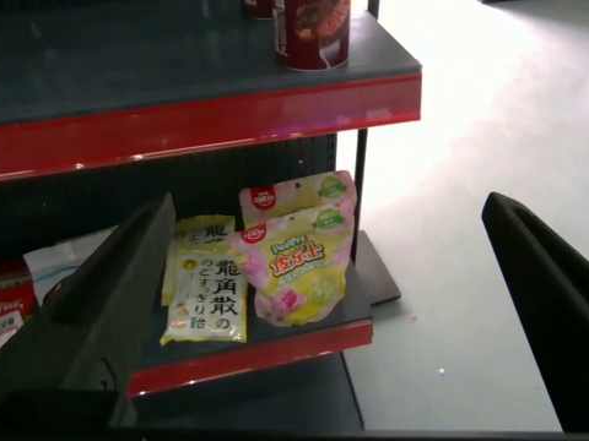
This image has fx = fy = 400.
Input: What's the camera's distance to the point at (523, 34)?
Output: 101.5in from the camera.
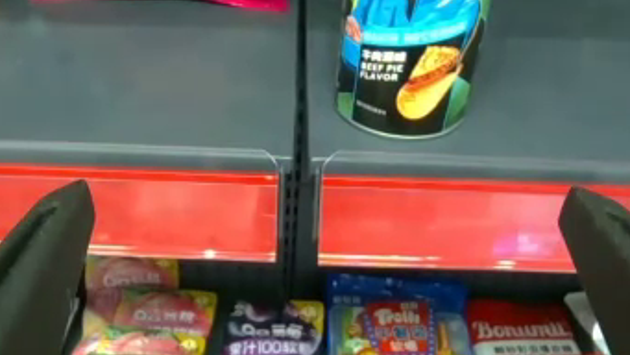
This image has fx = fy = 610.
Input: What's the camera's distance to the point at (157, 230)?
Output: 10.3in from the camera.
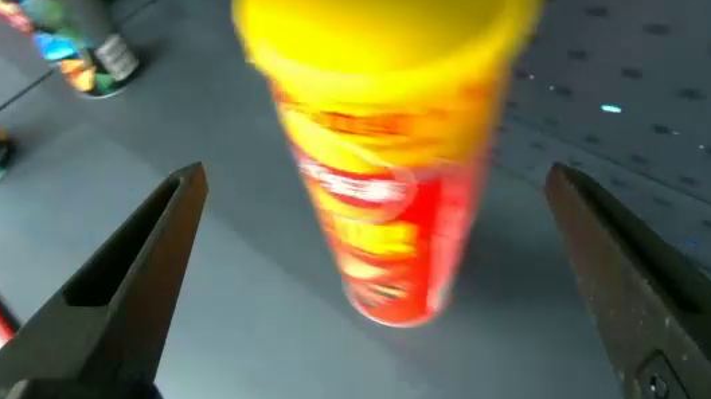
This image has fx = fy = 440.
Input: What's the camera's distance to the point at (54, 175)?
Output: 14.1in from the camera.
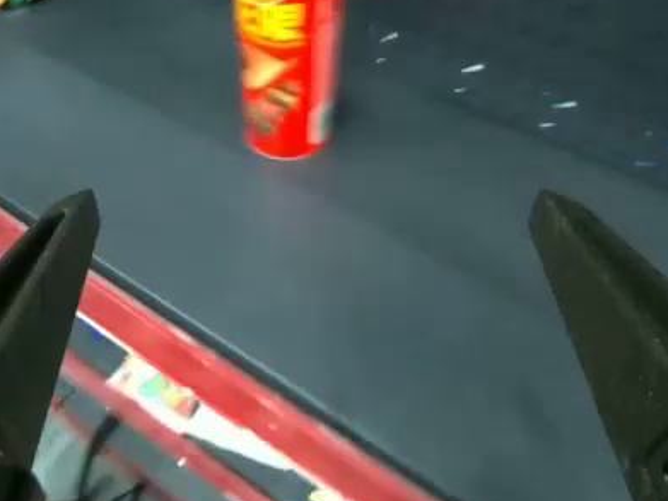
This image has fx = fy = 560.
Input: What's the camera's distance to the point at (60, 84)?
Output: 18.4in from the camera.
